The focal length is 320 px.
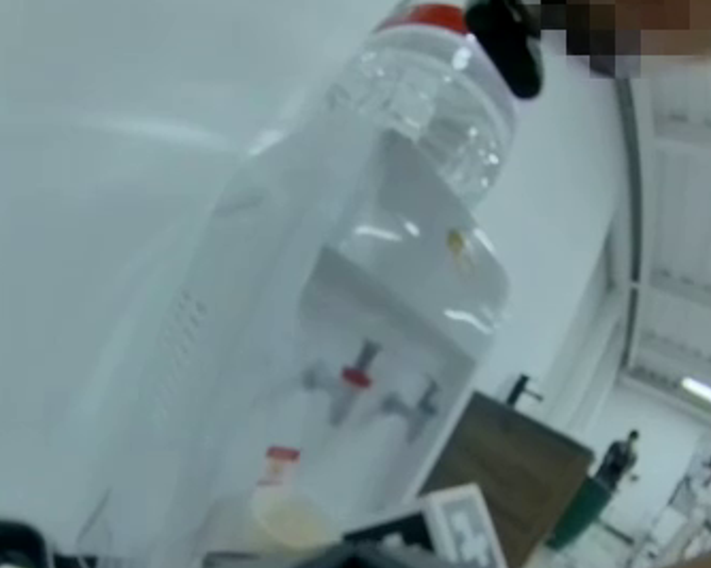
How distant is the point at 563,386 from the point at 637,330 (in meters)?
1.926

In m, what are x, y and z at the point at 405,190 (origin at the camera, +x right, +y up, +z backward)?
(0.034, 0.066, -0.231)

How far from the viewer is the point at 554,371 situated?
2.334 meters

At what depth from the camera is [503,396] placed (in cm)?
126.9

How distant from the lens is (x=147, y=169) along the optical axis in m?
0.400

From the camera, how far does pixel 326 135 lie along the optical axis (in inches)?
9.09

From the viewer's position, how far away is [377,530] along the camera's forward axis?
0.130m

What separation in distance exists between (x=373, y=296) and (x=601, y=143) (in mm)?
1957

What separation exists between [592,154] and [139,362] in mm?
1958

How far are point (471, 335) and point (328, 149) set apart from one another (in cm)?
22.7

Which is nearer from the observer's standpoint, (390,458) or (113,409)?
(390,458)

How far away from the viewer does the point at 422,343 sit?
0.951ft

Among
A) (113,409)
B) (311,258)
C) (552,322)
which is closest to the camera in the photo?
(311,258)

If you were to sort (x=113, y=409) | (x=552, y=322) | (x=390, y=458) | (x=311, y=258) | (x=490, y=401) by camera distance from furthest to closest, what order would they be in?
(x=552, y=322) > (x=490, y=401) > (x=113, y=409) > (x=390, y=458) > (x=311, y=258)

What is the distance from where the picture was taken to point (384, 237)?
226 millimetres

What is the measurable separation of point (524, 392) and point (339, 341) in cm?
127.1

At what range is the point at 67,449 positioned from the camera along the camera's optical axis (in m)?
0.334

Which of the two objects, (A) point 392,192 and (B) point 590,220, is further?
(B) point 590,220

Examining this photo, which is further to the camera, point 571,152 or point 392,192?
point 571,152

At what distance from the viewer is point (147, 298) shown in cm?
41.4

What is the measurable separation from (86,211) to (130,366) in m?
0.221

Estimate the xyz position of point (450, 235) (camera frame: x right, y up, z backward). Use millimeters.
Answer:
(77, 42, -267)

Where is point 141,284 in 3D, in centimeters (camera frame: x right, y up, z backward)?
(-29.4, 1.5, -40.8)
